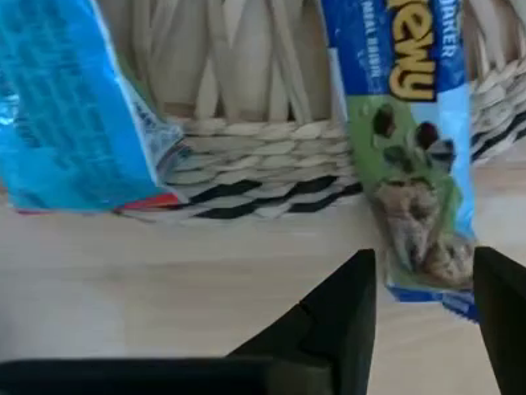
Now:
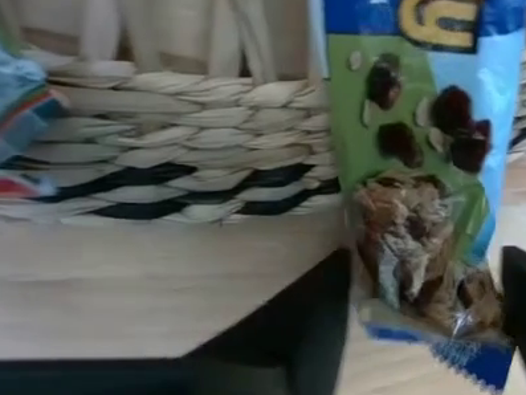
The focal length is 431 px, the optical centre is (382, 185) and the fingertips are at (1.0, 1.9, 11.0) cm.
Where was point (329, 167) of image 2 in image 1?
[350, 177]
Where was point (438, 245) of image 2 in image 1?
[431, 222]
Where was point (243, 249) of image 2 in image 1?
[293, 236]
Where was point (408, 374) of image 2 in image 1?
[428, 332]
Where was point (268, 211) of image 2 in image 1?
[308, 209]
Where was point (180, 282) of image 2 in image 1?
[250, 263]
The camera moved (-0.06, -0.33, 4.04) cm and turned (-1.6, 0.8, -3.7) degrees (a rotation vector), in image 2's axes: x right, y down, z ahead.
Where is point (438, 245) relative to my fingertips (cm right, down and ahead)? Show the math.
In image 1: (431, 222)
Lens distortion: small
Without the rotation = (431, 222) rotated by (1.6, -0.8, 3.7) degrees = (423, 213)
Shift in y = 213 - 245 = -32 px
Pixels from centre = 213 - 185 = 28 px
Depth = (focal length × move down - pixels from centre × move ahead) / shift = (431 × (-0.33) - 28 × 4.04) / (-32) = (-142.23 - 113.12) / (-32) = -255.35 / (-32) = 8.0 cm
Right of the camera = (x - centre x) × depth / focal length = (438 - 382) × 8.0 / 431 = 1.0 cm
Down from the camera = (y - centre y) × depth / focal length = (245 - 185) × 8.0 / 431 = 1.1 cm
From the fingertips = (right, down, depth) - fingertips = (1.0, 1.1, 8.0) - (1.0, 1.9, 11.0) = (0.0, -0.8, -3.0) cm
Would the fingertips close on that exact spot? maybe
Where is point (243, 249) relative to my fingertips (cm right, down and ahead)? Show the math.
In image 1: (293, 236)
Lens distortion: small
Without the rotation = (293, 236) rotated by (1.6, -0.8, 3.7) degrees = (284, 218)
Shift in x = 284 - 243 = 41 px
Pixels from centre = 284 - 382 = -98 px
Depth = (focal length × move right - pixels from centre × move ahead) / shift = (431 × (-0.06) - (-98) × 4.04) / 41 = (-25.86 - (-395.92)) / 41 = 370.06 / 41 = 9.0 cm
Right of the camera = (x - centre x) × depth / focal length = (243 - 382) × 9.0 / 431 = -2.9 cm
Down from the camera = (y - centre y) × depth / focal length = (249 - 185) × 9.0 / 431 = 1.3 cm
From the fingertips = (right, down, depth) - fingertips = (-2.9, 1.3, 9.0) - (1.0, 1.9, 11.0) = (-3.9, -0.6, -2.0) cm
Would the fingertips close on that exact spot? maybe
